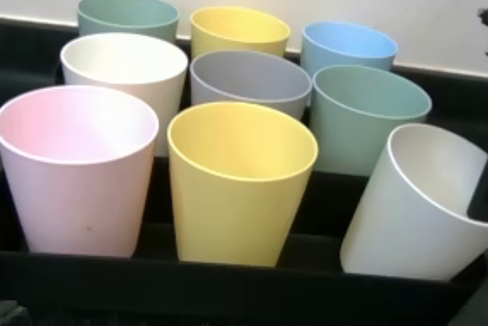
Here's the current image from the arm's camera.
**Which of the green cup at (383, 91) and the yellow cup at (241, 149) is at the front, depth-wise?**
the yellow cup

**how wide the yellow cup at (241, 149) is?**
around 0.064 metres

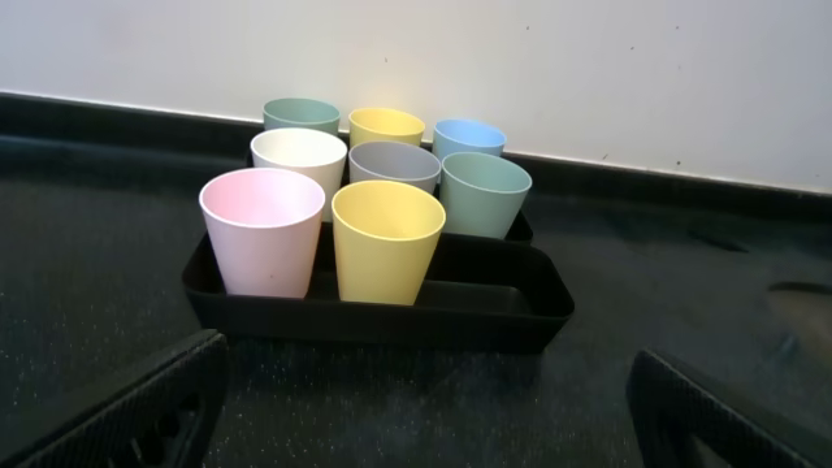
**Which of the green cup at (302, 112) and the yellow cup at (388, 215) is at the front, depth-wise?**
the yellow cup

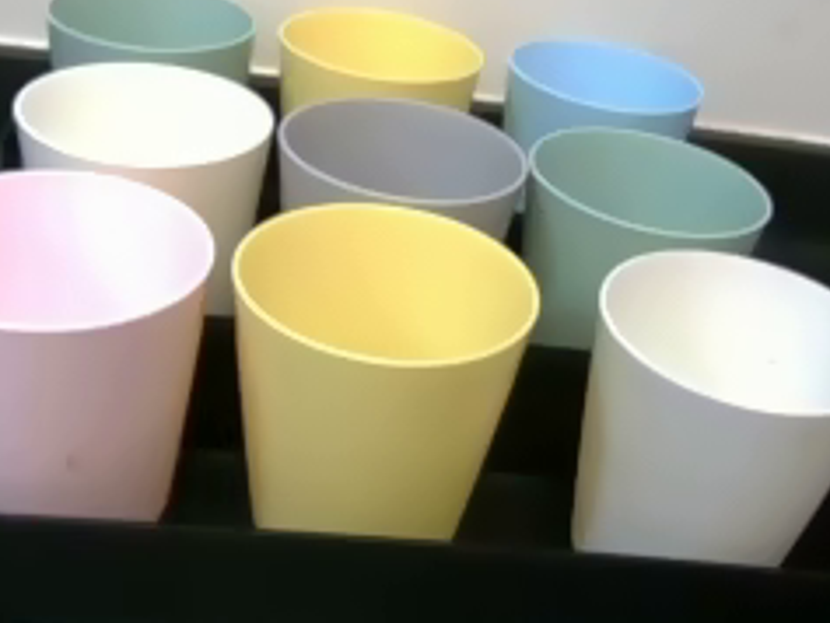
**Which of the white cup at (744, 362) and the green cup at (688, 187) is at the front, depth-wise?**
the white cup

